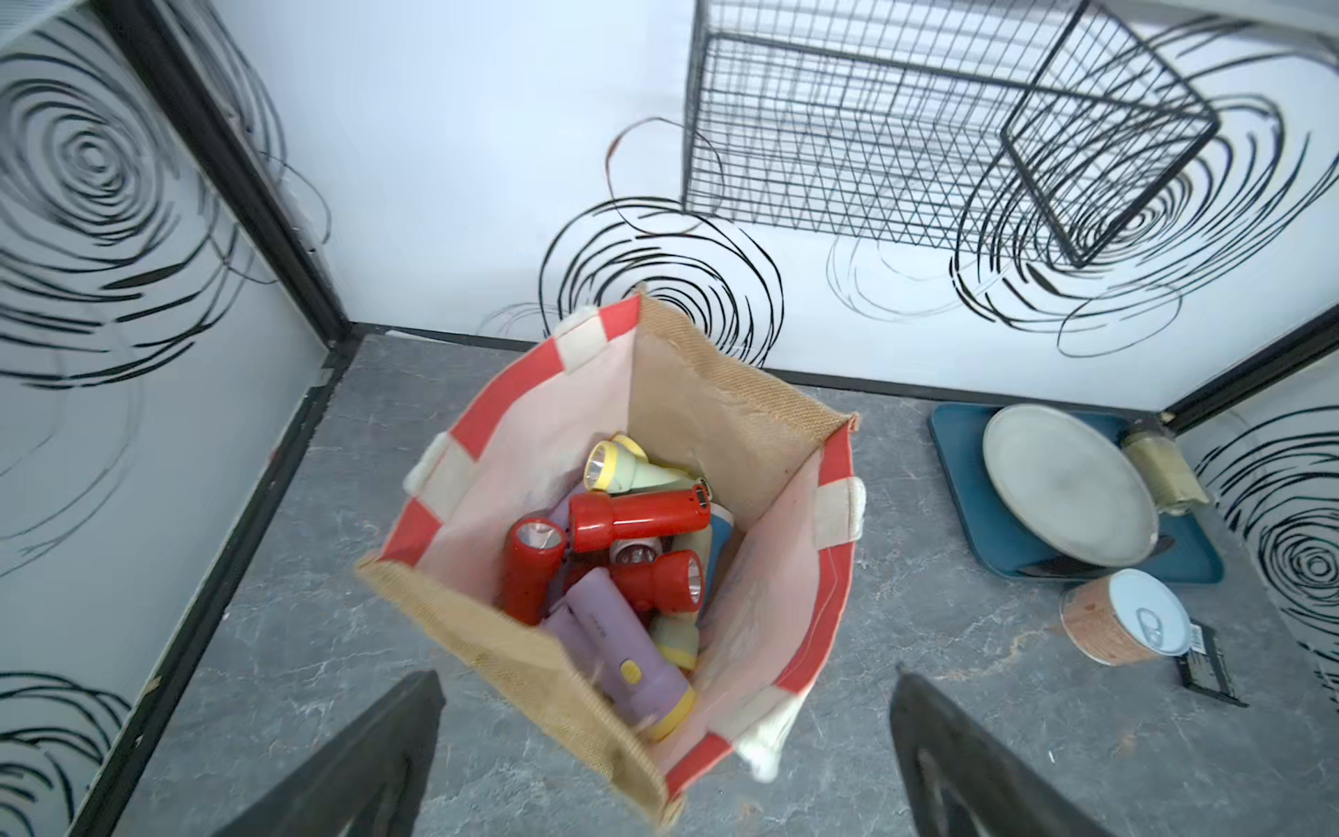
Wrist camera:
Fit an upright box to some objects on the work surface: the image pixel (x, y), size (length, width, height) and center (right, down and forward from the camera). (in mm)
1. cylindrical can: [1126, 616]; [80, 71, 62]; [453, 192, 477] mm

